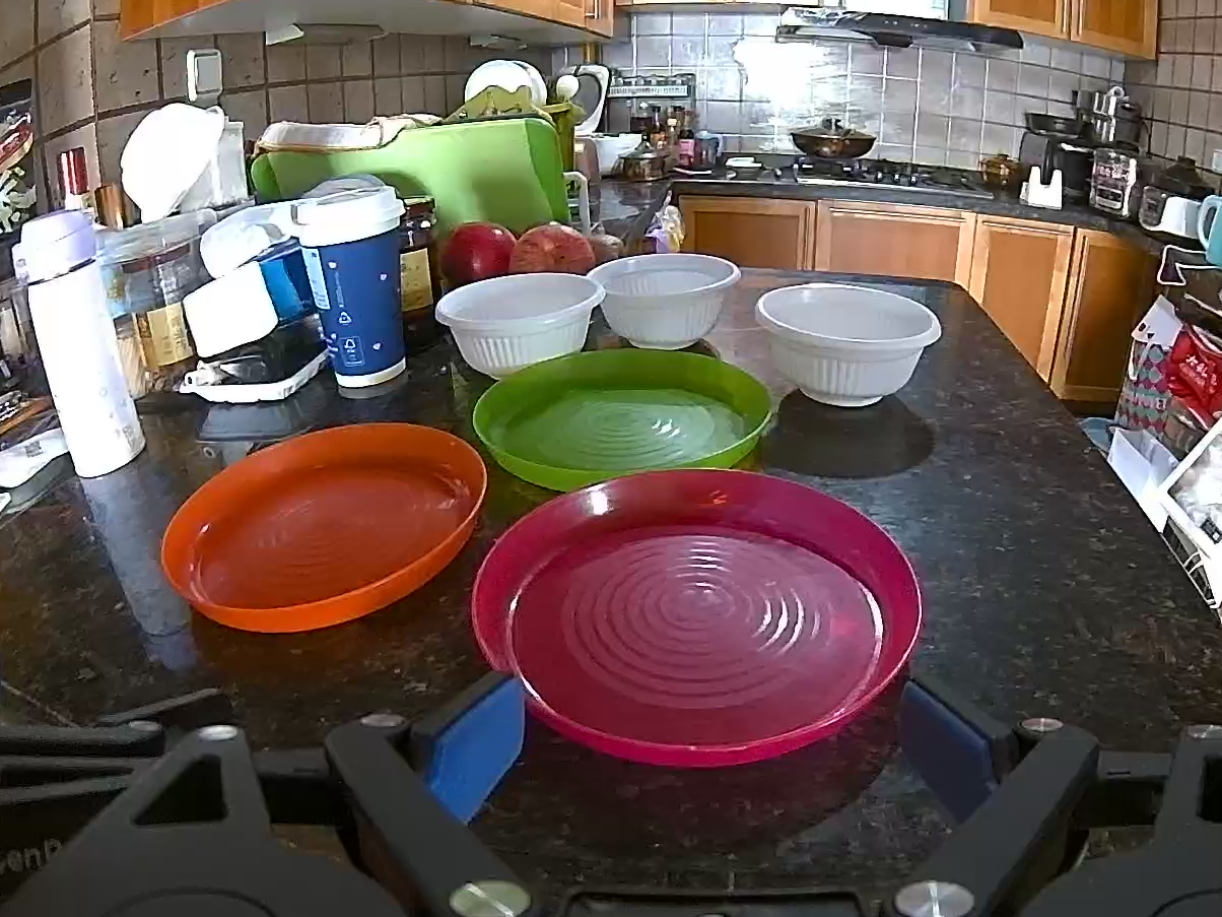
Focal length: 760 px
Question: I'd like to know the width of the white ribbed foam bowl @ <849, 343>.
Answer: Best guess: 4.1 inches.

Question: hey which is further back, the pink plate or the smooth-walled white bowl @ <662, 302>
Answer: The smooth-walled white bowl lies farther out.

